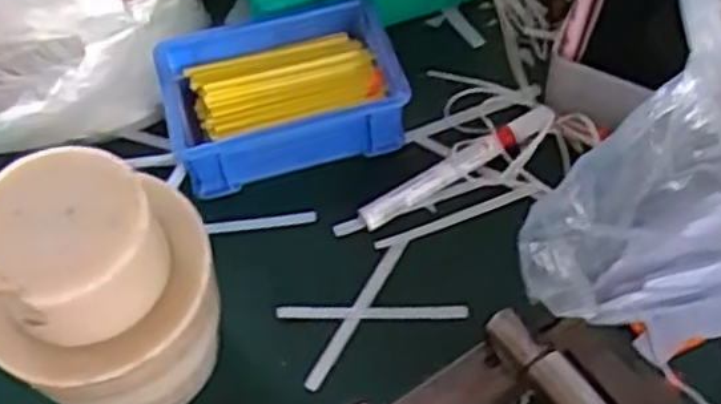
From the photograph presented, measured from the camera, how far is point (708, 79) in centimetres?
33.5

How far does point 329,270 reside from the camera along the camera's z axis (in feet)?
1.769

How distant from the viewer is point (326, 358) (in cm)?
51.0

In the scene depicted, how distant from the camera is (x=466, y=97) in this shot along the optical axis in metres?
0.596

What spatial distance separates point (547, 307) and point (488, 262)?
57mm

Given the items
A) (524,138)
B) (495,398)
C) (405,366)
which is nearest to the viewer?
(495,398)

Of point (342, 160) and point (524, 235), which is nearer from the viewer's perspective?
point (524, 235)

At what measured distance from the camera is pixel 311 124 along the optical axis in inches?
21.35

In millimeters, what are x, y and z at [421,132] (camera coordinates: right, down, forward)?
(40, -46, 588)

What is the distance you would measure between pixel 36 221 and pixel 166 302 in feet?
0.228

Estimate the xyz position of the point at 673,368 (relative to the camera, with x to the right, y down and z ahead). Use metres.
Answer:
(0.174, 0.093, 0.495)

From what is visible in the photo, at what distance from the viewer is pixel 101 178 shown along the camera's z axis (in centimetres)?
39.6

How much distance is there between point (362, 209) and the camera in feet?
1.809

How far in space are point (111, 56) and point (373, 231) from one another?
193mm

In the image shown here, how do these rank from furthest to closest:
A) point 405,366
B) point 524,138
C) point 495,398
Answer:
1. point 524,138
2. point 405,366
3. point 495,398

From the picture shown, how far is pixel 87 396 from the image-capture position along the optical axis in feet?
1.385

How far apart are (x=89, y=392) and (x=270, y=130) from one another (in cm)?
19.1

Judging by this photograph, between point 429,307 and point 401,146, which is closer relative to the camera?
point 429,307

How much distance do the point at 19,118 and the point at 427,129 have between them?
0.258 metres

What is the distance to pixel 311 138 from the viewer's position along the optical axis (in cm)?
55.7

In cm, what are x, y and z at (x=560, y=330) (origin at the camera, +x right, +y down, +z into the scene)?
(10.9, 7.0, 48.3)

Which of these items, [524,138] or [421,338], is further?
[524,138]

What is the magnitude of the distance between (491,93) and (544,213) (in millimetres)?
149
